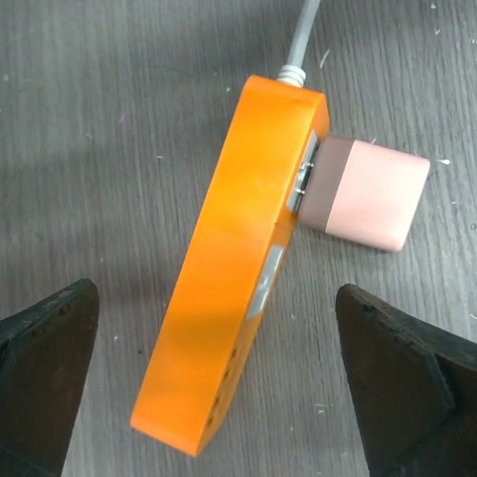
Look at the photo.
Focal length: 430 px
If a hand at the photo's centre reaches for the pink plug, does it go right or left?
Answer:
Right
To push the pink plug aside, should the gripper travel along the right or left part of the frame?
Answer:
Right
